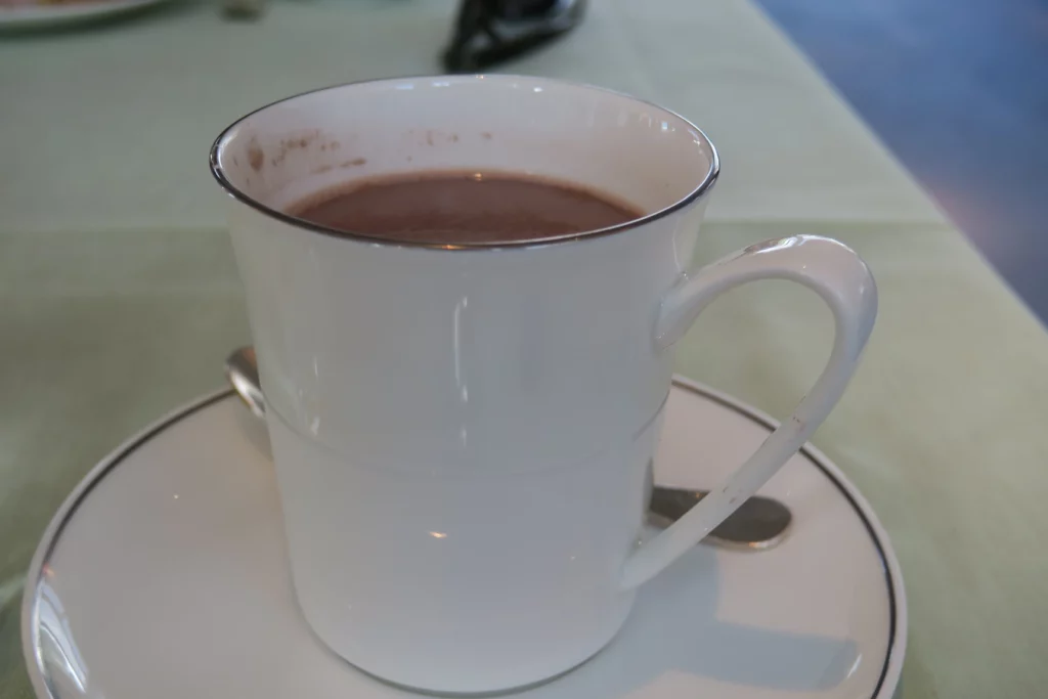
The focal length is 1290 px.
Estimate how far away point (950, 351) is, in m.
0.354
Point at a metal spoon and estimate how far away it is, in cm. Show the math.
Pixel: (661, 507)
Edges: (225, 373), (783, 535)
Size in pixels = √((783 − 225)² + (535 − 373)²) = 581 px
Real size ≈ 12.4 cm
Distance = focal length × real size ÷ size in pixels = 1290 × 12.4 ÷ 581 = 27.5 cm
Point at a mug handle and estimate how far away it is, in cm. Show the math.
Pixel: (806, 416)
Edges: (630, 587), (826, 238)
Size in pixels = √((826 − 630)² + (587 − 238)²) = 400 px
Real size ≈ 6.7 cm
Distance = focal length × real size ÷ size in pixels = 1290 × 6.7 ÷ 400 = 21.6 cm
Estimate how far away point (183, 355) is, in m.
0.343
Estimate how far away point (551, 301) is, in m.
0.203
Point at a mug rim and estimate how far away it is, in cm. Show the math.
Pixel: (465, 246)
Edges: (213, 174), (715, 178)
Size in pixels = √((715 − 213)² + (178 − 174)²) = 502 px
Real size ≈ 8.1 cm
Distance = focal length × real size ÷ size in pixels = 1290 × 8.1 ÷ 502 = 20.8 cm
